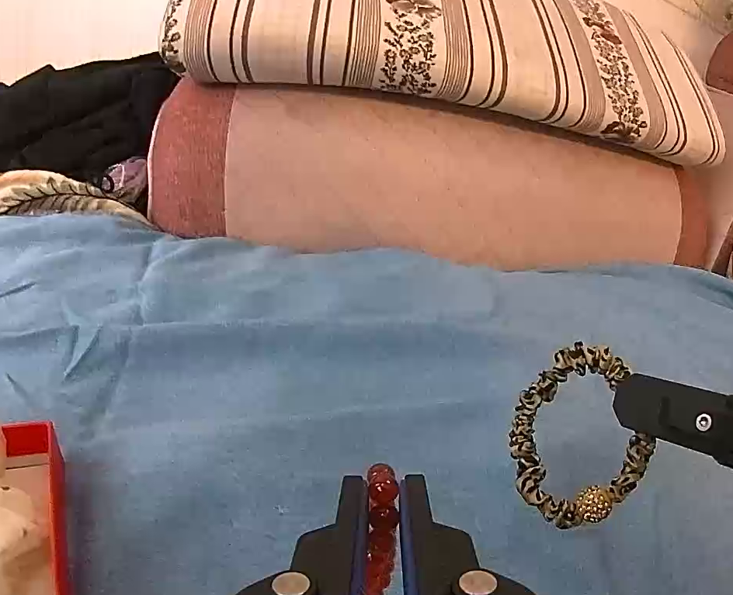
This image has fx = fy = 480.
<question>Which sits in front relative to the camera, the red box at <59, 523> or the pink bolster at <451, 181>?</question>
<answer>The red box</answer>
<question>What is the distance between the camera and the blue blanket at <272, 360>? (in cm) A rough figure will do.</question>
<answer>31 cm</answer>
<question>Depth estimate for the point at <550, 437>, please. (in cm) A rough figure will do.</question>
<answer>28 cm</answer>
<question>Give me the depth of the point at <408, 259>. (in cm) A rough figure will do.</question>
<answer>51 cm</answer>
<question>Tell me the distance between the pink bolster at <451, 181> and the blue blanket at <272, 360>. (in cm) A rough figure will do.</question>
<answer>33 cm</answer>
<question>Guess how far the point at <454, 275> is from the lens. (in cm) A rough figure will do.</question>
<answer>48 cm</answer>
